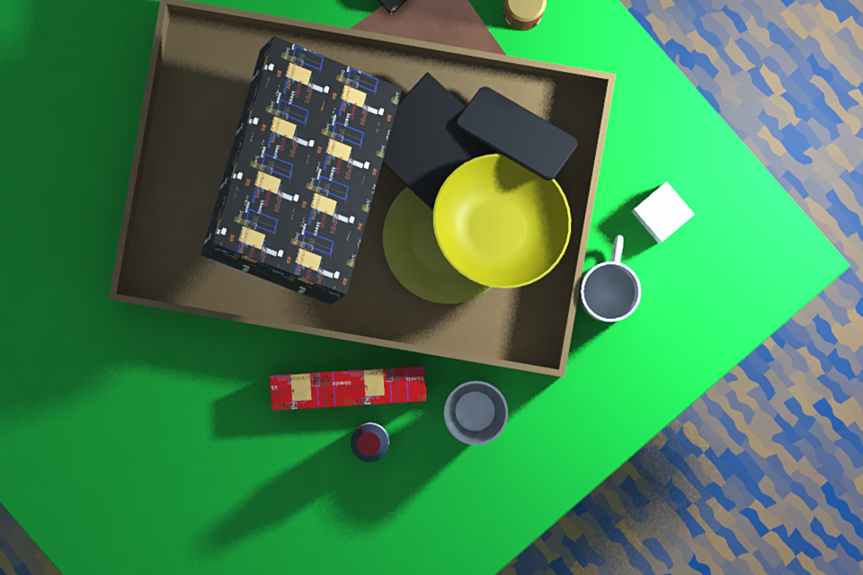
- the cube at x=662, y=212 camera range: 4.07 metres
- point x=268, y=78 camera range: 3.97 metres
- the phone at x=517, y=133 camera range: 4.06 metres
